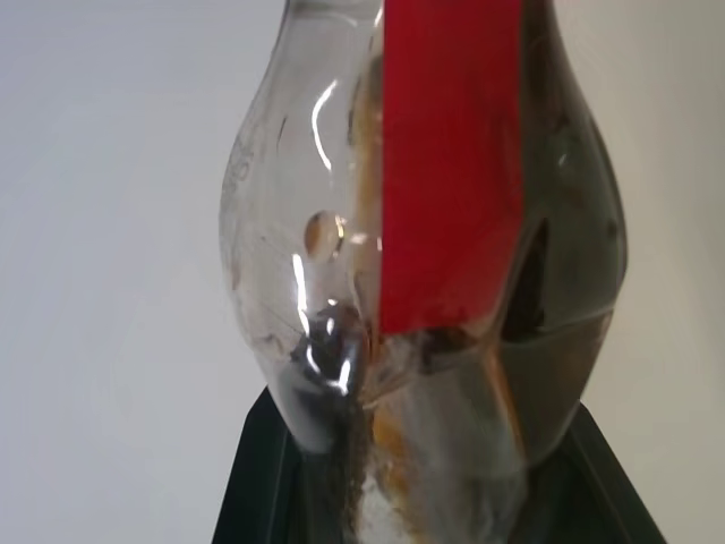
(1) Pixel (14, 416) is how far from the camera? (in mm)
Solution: Looks like 284 mm.
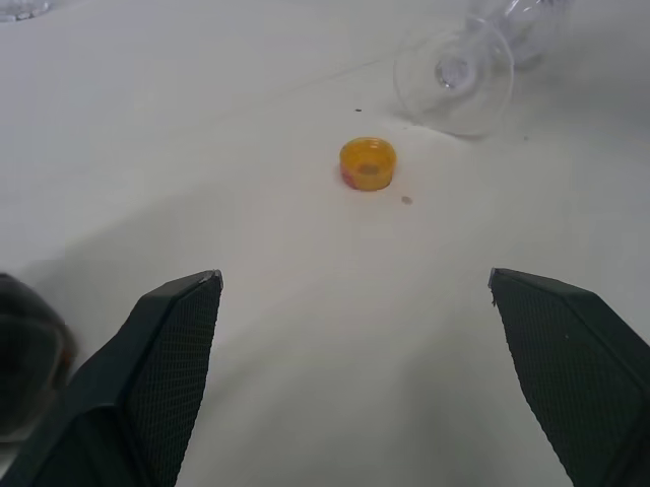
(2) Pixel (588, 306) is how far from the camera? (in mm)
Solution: Looks like 72 mm.
